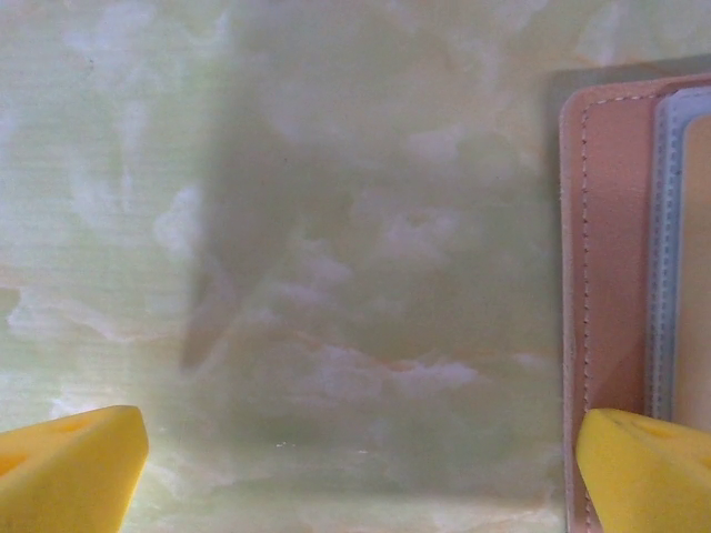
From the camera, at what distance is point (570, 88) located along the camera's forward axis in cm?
8.5

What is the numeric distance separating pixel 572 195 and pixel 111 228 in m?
0.10

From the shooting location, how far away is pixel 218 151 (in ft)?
0.30

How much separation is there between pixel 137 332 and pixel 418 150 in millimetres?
73

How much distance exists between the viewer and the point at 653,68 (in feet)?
0.28

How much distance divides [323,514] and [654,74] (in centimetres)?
11.7

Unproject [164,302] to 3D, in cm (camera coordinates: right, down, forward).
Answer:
(-4.2, 0.8, 9.6)

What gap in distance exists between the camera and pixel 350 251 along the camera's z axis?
3.63 inches

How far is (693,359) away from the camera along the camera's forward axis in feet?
0.29

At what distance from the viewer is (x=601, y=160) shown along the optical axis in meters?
0.09

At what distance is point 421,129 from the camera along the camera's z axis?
3.46 inches

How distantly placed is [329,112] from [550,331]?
65 mm

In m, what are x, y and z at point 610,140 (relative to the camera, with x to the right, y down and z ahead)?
(0.050, -0.025, 0.085)

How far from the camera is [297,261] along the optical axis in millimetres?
93

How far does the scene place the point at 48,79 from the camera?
0.09m

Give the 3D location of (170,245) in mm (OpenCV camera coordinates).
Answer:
(-40, -4, 94)

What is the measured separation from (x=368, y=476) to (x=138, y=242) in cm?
7.3

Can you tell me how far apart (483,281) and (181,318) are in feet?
0.22
